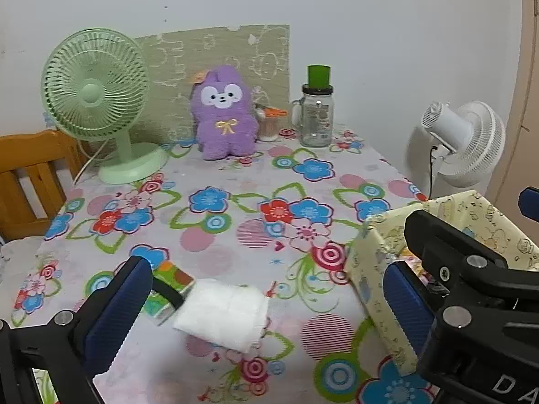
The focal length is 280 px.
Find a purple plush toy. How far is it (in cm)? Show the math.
Position in the image: (223, 115)
Endpoints: (194, 118), (254, 107)
Size in the image = √((254 − 194)² + (118 − 107)²) = 61 px
Real size ≈ 13.8 cm
Distance from the camera = focal length × real size ÷ size in the image = 280 × 13.8 ÷ 61 = 63.3 cm
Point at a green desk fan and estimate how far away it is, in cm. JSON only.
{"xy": [98, 101], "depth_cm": 41.2}
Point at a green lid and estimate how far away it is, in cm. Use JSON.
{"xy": [319, 77], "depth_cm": 58.3}
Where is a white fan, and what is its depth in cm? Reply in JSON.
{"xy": [465, 143], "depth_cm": 68.9}
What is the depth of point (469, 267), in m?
0.063
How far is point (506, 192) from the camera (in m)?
0.967
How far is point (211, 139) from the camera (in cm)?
59.8
